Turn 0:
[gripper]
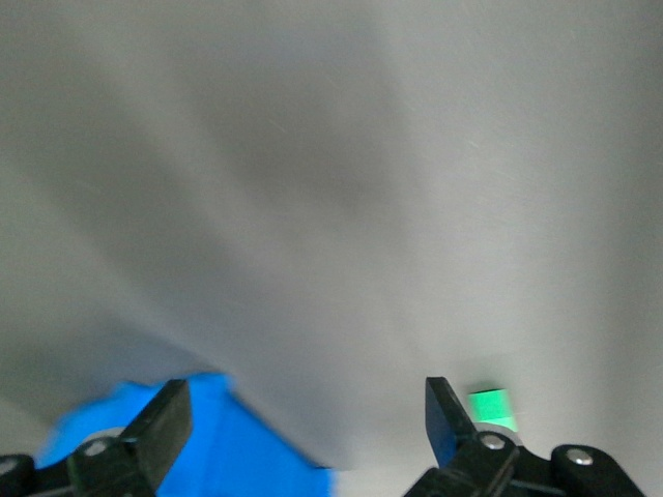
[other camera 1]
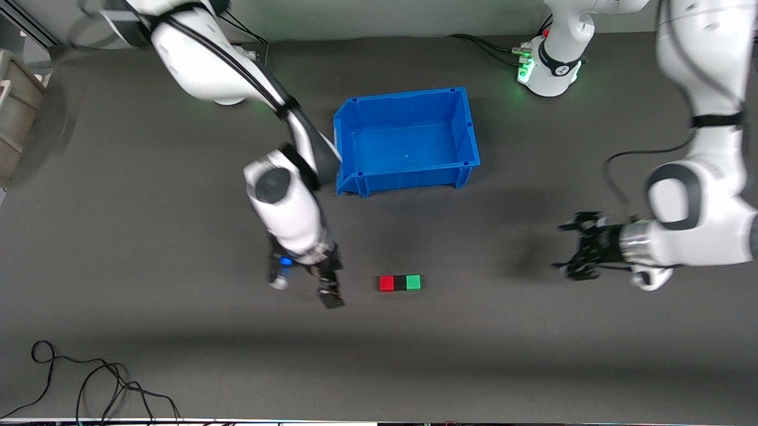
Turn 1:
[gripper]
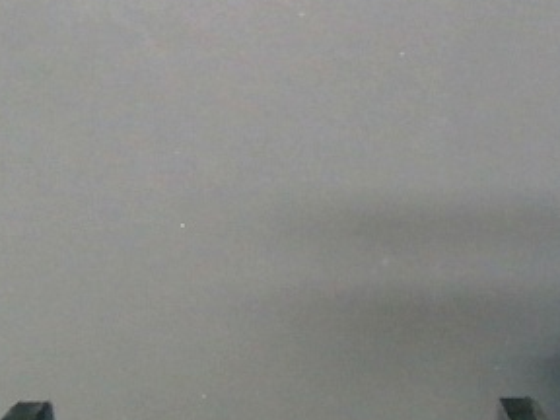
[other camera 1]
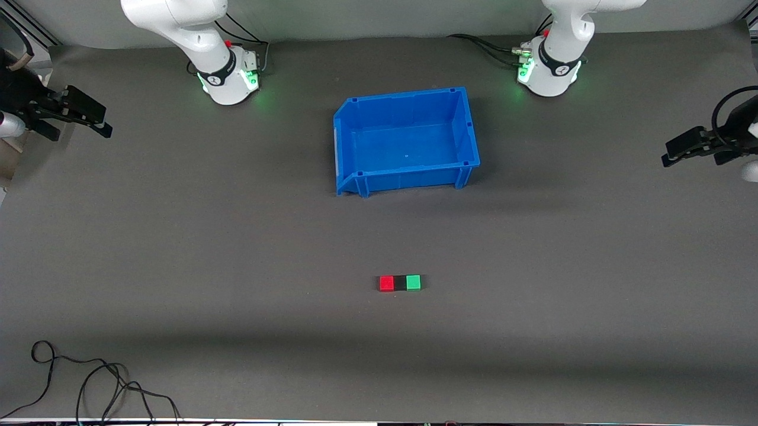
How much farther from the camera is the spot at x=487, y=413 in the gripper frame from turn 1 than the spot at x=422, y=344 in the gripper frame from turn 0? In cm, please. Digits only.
21.0
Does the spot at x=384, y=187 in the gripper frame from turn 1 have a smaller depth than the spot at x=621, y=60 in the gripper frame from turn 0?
No.
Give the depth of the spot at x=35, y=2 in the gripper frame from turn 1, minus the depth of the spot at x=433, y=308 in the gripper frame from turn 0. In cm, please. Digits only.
17.2
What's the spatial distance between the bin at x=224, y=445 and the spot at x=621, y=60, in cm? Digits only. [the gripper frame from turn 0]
48.0
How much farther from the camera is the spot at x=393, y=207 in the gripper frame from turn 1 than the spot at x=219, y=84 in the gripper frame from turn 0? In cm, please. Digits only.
32.2
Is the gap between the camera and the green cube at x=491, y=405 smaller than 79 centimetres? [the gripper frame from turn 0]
Yes.
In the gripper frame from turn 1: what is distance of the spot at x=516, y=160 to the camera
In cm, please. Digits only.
56.9
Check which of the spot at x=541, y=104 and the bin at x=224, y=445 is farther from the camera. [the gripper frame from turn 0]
bin at x=224, y=445
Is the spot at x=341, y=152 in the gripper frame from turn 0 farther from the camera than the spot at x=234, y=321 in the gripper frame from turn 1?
No.
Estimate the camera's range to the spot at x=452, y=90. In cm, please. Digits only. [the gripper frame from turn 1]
55.7
